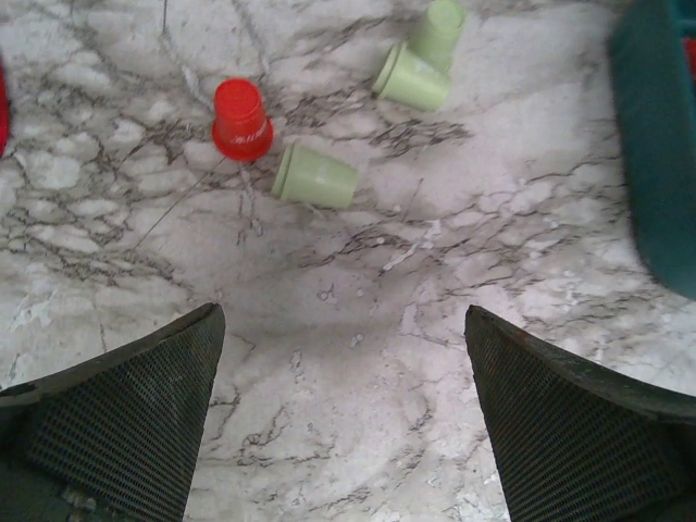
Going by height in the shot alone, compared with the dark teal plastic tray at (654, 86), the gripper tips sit lower.
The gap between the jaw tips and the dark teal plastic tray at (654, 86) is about 26 centimetres.
